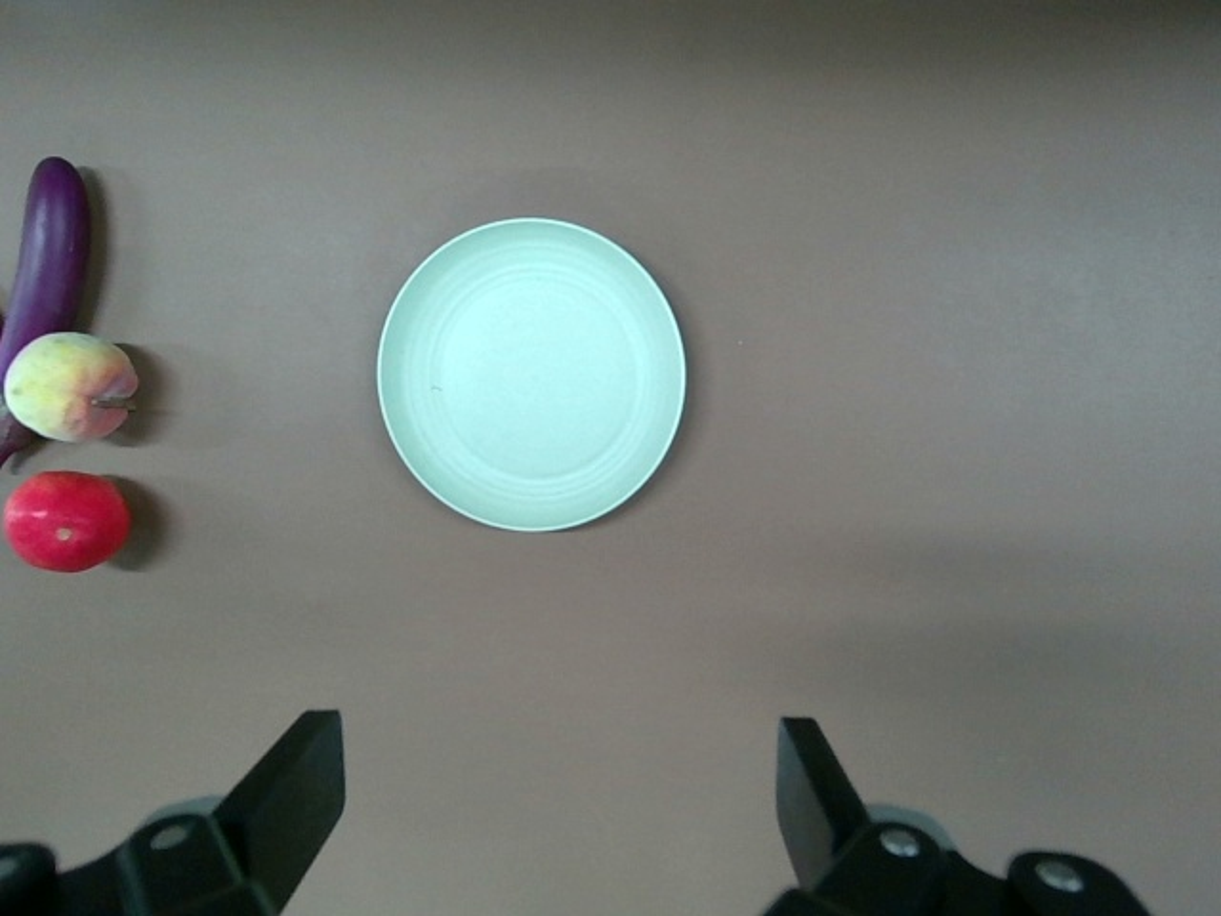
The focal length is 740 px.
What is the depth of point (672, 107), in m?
0.529
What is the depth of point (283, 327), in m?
0.570
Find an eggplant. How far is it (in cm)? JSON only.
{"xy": [52, 262], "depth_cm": 54.5}
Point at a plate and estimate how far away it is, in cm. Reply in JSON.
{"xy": [531, 367], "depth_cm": 55.1}
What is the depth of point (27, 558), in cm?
53.4
